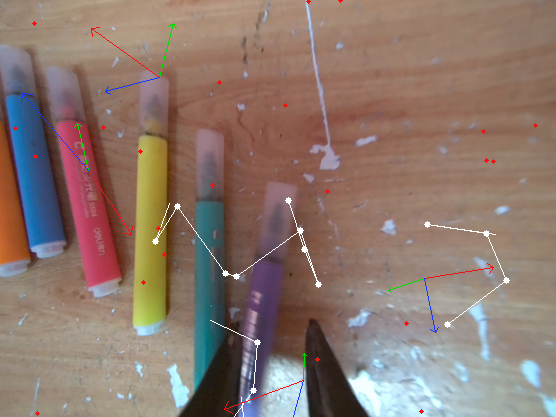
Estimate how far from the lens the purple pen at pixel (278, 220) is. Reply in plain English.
I'd estimate 5.0 in.
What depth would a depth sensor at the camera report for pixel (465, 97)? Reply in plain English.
Around 4.7 in.
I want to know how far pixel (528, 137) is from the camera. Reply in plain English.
The depth is 4.5 in.
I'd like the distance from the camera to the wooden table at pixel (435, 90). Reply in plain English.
Roughly 4.8 in.
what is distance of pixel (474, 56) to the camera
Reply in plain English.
Roughly 4.7 in.
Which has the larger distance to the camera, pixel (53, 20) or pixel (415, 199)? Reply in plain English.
The more distant is pixel (53, 20).
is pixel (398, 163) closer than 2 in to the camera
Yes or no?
No.
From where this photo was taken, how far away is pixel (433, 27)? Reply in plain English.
Estimated at 4.8 in.
